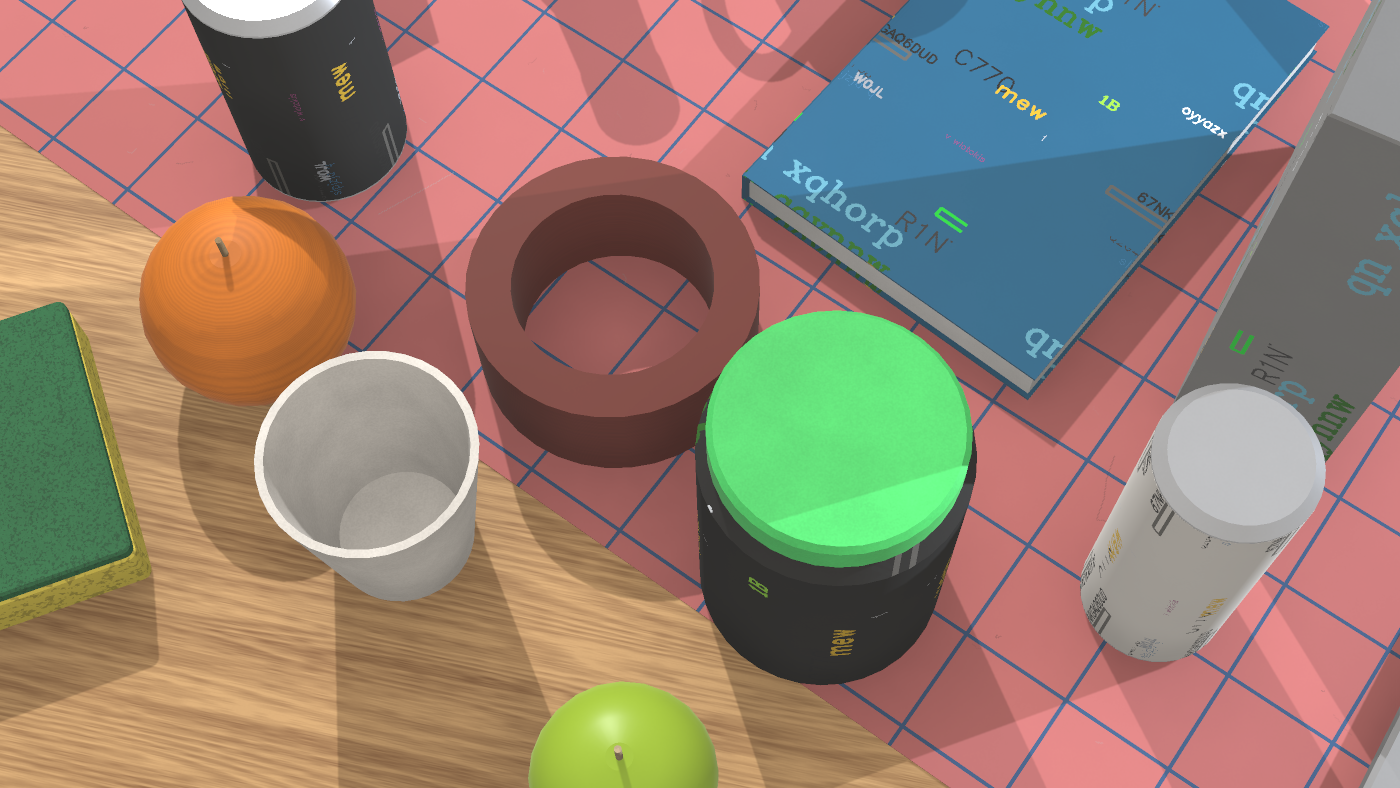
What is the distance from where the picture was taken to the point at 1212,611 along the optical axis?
61.8cm

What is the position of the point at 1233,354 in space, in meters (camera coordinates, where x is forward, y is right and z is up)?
(0.648, 0.187, 0.014)

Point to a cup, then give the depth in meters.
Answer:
[374,471], 0.701 meters

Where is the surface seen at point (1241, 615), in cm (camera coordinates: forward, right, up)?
(68.2, 20.0, -8.2)

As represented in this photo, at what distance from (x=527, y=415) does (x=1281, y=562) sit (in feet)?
0.941

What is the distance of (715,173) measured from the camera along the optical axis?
0.764 meters

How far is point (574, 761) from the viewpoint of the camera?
0.605 m

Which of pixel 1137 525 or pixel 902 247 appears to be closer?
pixel 1137 525

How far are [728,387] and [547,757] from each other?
0.142 meters

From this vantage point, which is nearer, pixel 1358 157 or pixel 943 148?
pixel 1358 157

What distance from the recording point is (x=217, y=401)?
2.286ft

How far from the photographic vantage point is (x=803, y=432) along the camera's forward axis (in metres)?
0.566

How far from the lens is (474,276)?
69.1 centimetres

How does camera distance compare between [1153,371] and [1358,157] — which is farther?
[1153,371]

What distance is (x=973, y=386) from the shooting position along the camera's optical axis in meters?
0.722

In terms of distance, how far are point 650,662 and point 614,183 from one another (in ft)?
0.596

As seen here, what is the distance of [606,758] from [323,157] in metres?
0.272

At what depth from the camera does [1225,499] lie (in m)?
0.558

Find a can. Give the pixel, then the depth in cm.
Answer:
(1201, 520), 55.7 cm
